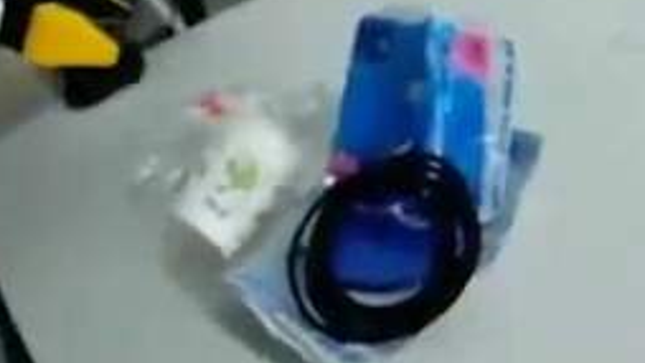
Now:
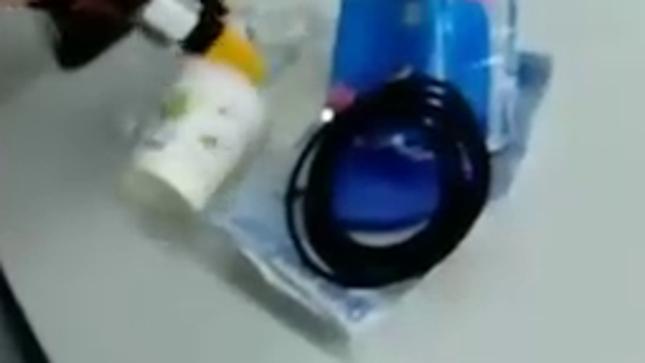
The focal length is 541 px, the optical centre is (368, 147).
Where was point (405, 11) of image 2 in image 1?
[408, 88]
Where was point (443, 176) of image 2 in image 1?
[436, 244]
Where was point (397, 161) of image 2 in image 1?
[395, 227]
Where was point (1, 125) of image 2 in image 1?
[3, 156]
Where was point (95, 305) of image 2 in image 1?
[98, 344]
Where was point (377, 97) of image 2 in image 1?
[378, 168]
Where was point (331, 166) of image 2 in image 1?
[332, 228]
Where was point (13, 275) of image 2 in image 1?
[13, 304]
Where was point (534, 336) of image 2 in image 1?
out of view
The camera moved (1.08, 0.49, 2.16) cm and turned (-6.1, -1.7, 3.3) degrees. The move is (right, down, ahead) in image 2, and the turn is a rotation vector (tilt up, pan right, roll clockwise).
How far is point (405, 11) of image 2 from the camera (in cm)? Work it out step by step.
Same point in image 1: (408, 88)
Lens distortion: small
Without the rotation = (408, 88) rotated by (6.1, 1.7, -3.3) degrees = (420, 26)
Disparity in x = 420 - 405 = 15 px
Pixels from centre = 420 - 368 = 52 px
Depth = (focal length · move right - pixels from centre · move ahead) / disparity = (541 · 1.08 - 52 · 2.16) / 15 = (584.28 - 112.32) / 15 = 471.96 / 15 = 31.5 cm
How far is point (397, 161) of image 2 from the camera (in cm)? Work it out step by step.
Same point in image 1: (395, 227)
Lens distortion: small
Without the rotation = (395, 227) rotated by (6.1, 1.7, -3.3) degrees = (414, 167)
Disparity in x = 414 - 397 = 17 px
Pixels from centre = 414 - 368 = 46 px
Depth = (focal length · move right - pixels from centre · move ahead) / disparity = (541 · 1.08 - 46 · 2.16) / 17 = (584.28 - 99.36) / 17 = 484.92 / 17 = 28.5 cm
